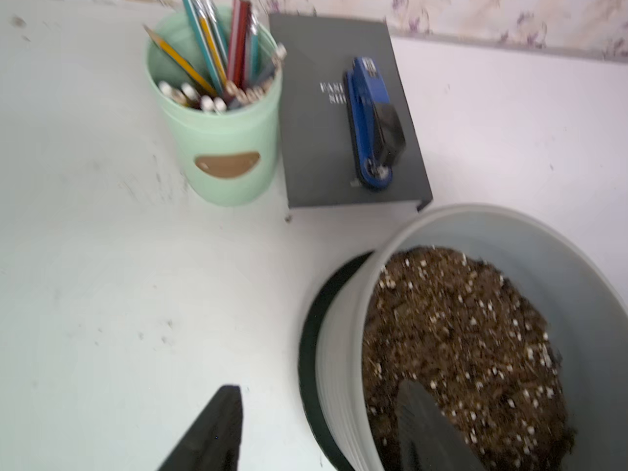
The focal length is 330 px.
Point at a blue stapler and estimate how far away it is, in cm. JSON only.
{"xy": [370, 121], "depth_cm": 36.1}
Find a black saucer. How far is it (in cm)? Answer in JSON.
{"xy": [308, 330], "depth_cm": 34.2}
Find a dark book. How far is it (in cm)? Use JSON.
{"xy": [316, 136], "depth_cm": 38.4}
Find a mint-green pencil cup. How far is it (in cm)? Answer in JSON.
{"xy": [224, 148], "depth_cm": 27.6}
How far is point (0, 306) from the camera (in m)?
0.31
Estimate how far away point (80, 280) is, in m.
0.33
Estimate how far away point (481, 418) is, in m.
0.25
